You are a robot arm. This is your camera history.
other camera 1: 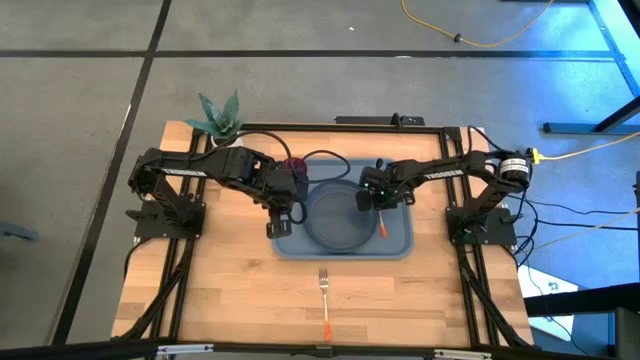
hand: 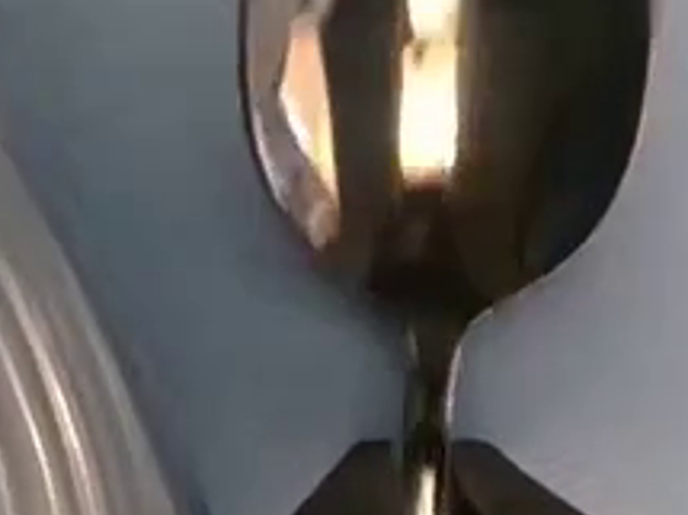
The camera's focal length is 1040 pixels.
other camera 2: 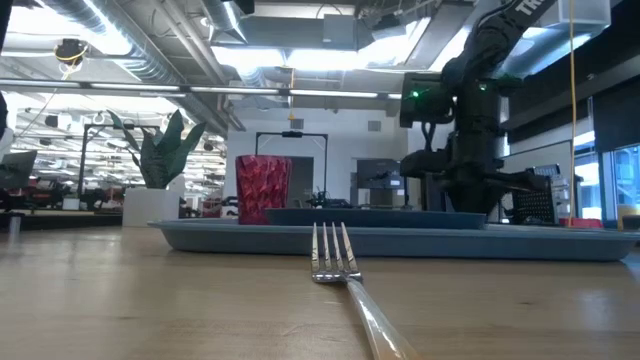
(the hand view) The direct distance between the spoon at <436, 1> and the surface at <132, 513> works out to 0.064 m.
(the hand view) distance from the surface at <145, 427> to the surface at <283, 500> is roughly 0.017 m
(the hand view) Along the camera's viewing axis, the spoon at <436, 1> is 0.091 m out.
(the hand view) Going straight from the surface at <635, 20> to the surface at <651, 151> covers 0.012 m.
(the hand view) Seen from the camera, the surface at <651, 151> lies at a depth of 0.098 m.
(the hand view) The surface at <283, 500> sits 0.113 m from the camera.
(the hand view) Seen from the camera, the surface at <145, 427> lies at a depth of 0.112 m.
